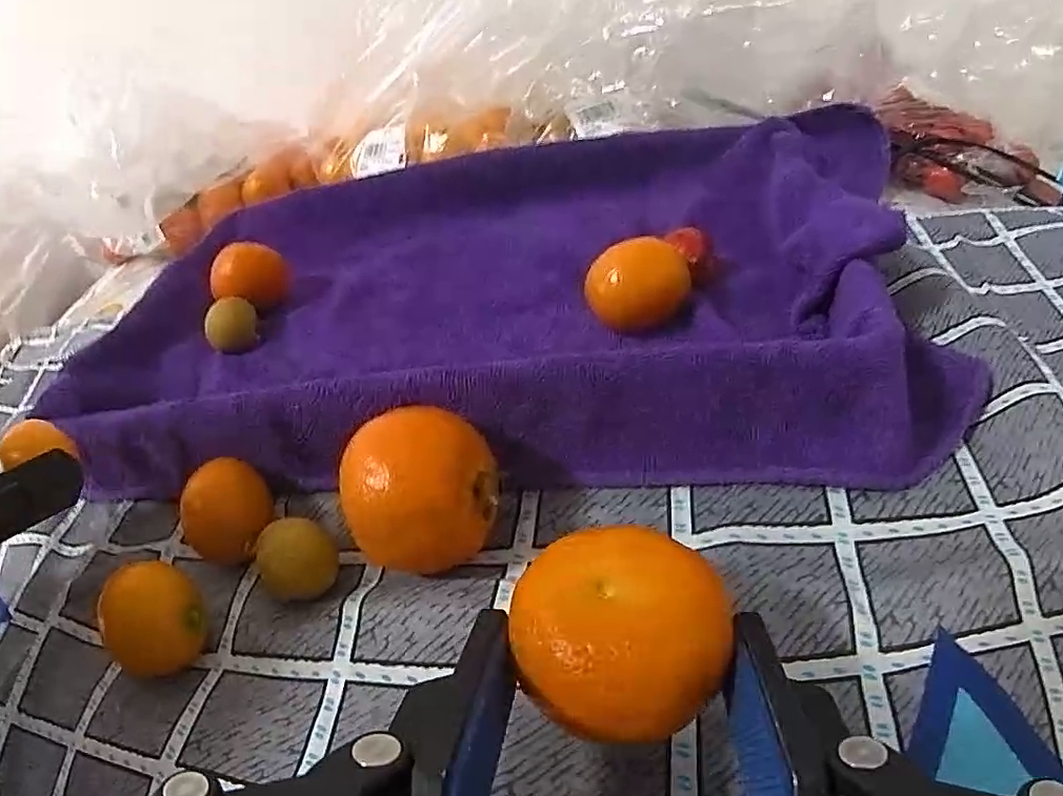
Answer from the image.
Q1. From the towel at pixel (435, 279), in which camera directions and by how much does the round orange at pixel (621, 634) lie? Left/right, up/down, forward/back please.
Options: right 8.5 cm; up 11.2 cm; back 18.1 cm | left 8.5 cm; down 11.2 cm; back 18.1 cm | right 8.5 cm; down 11.2 cm; back 18.1 cm | left 8.5 cm; up 11.2 cm; back 18.1 cm
A1. right 8.5 cm; down 11.2 cm; back 18.1 cm

Q2. Is the round orange at pixel (621, 634) under 9.3 cm across?
Options: No | Yes
A2. Yes

